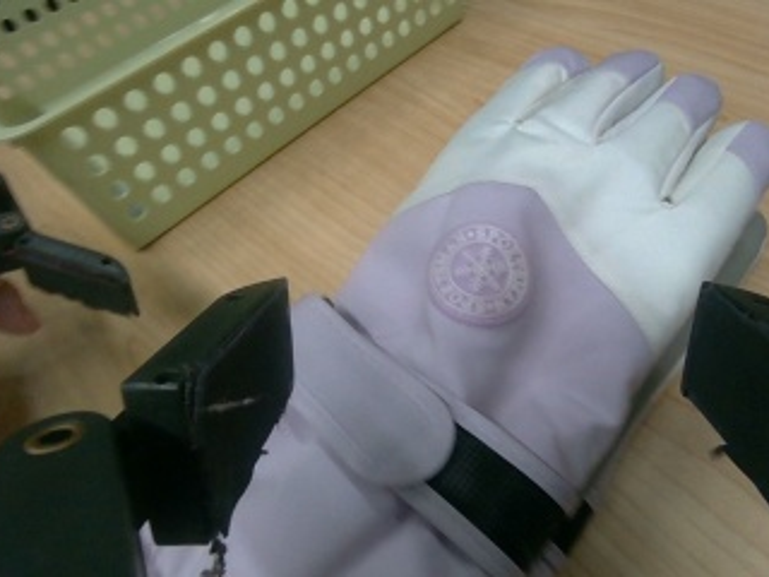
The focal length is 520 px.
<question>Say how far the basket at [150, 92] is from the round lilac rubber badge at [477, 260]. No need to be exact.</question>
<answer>Approx. 186 mm.</answer>
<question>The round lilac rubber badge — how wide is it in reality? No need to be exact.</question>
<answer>Approx. 26 mm.</answer>
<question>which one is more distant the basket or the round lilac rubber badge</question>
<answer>The basket.</answer>
